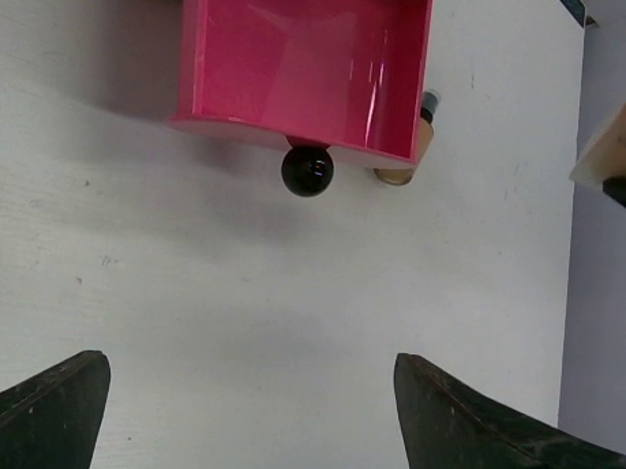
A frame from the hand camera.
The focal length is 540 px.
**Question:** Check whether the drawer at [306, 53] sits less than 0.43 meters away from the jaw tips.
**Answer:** yes

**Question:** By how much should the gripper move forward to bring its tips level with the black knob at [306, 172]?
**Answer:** 0.166 meters

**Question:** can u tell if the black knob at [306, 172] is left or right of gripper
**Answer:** right

